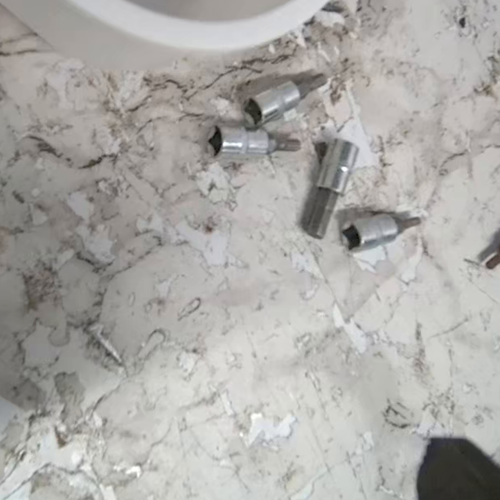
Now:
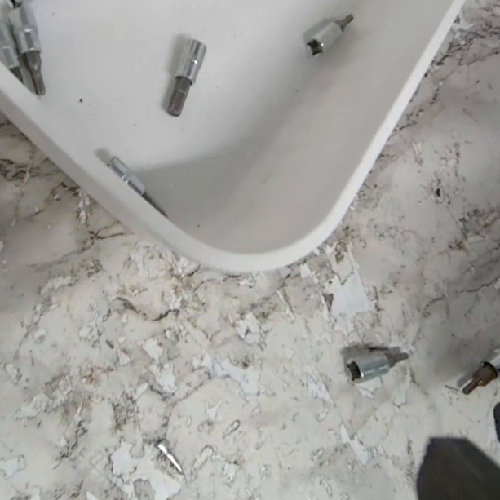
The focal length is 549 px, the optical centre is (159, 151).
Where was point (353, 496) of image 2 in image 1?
[347, 391]
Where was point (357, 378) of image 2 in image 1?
[355, 246]
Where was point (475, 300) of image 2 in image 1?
out of view
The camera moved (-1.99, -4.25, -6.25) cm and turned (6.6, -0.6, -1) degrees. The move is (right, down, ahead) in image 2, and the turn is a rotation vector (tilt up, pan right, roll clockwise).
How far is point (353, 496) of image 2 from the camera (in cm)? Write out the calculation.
Match in image 1: (347, 391)
Lens distortion: small, but non-square pixels can throw off triangulation
Estimated depth ≈ 24.3 cm
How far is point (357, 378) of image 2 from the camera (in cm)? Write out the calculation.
Match in image 1: (355, 246)
Lens distortion: small, but non-square pixels can throw off triangulation
Estimated depth ≈ 25.0 cm
